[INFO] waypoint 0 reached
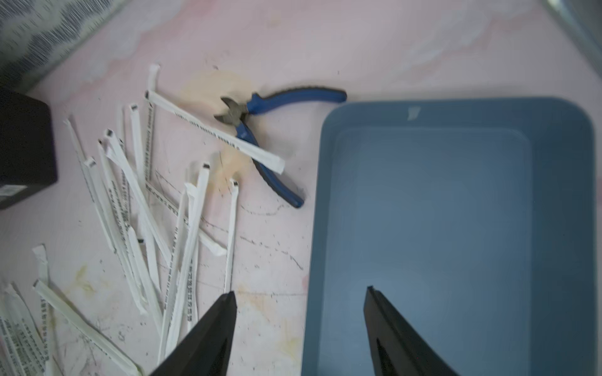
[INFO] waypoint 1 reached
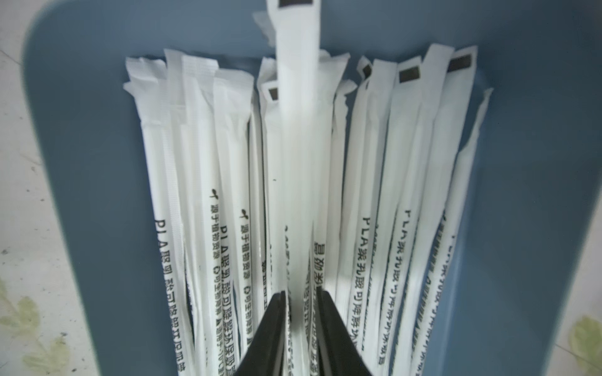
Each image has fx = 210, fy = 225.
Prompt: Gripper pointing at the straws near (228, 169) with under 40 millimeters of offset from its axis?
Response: No.

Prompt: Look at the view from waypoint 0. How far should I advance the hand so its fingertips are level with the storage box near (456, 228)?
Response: 95 millimeters.

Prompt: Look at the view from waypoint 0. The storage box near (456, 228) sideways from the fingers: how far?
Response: 144 millimeters to the right.

